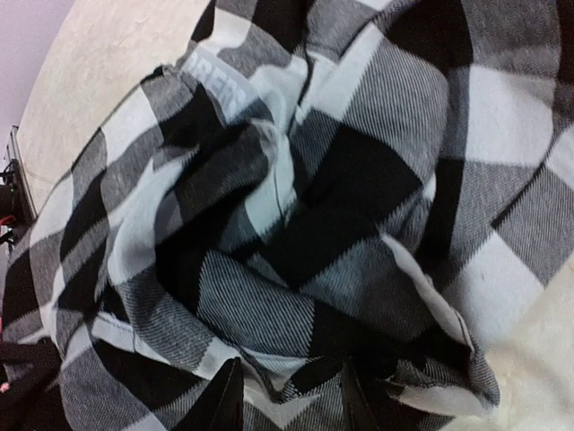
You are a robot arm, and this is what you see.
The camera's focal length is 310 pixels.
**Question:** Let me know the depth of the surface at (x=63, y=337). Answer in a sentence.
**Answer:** The surface at (x=63, y=337) lies at roughly 11.5 centimeters from the camera.

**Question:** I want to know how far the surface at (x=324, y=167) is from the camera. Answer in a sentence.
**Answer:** Along the camera's viewing axis, the surface at (x=324, y=167) is 11.8 centimeters out.

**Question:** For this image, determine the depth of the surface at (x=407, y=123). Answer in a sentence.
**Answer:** The surface at (x=407, y=123) sits 10.1 centimeters from the camera.

